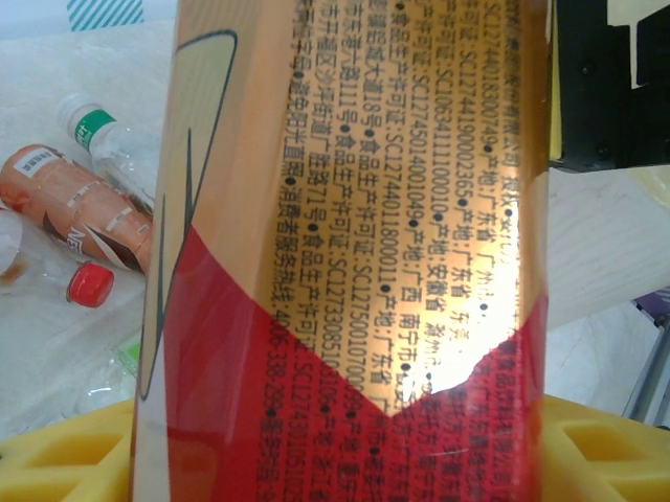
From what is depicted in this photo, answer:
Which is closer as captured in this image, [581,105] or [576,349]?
[581,105]

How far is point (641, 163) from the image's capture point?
0.401ft

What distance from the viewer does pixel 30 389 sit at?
27.9 centimetres

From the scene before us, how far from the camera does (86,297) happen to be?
0.29 metres

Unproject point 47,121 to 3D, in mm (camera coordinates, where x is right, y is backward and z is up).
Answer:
(-270, -390, 125)

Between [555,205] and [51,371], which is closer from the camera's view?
[51,371]

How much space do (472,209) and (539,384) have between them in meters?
0.03

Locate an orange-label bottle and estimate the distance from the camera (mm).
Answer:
(63, 199), 295 mm

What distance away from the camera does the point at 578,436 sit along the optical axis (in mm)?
65

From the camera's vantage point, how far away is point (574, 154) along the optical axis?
126 millimetres

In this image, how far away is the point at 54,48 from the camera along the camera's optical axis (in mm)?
438

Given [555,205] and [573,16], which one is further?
[555,205]

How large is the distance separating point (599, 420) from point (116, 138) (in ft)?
1.26

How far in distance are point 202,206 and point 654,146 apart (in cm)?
12.8

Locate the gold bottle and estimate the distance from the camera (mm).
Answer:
[356,261], 56 mm

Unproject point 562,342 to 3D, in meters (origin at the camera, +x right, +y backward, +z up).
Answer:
(0.262, -0.457, -0.101)

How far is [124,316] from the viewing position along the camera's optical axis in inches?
12.69

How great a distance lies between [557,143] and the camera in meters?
0.12

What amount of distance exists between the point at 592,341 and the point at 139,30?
25.75 inches
